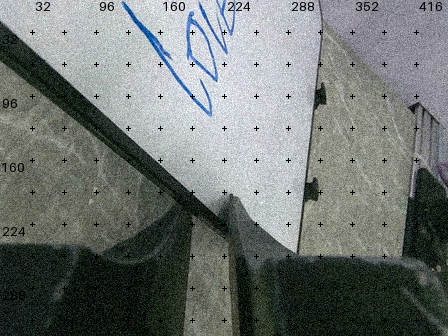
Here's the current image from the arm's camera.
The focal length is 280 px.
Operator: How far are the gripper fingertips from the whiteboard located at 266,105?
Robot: My estimate: 0.10 meters.
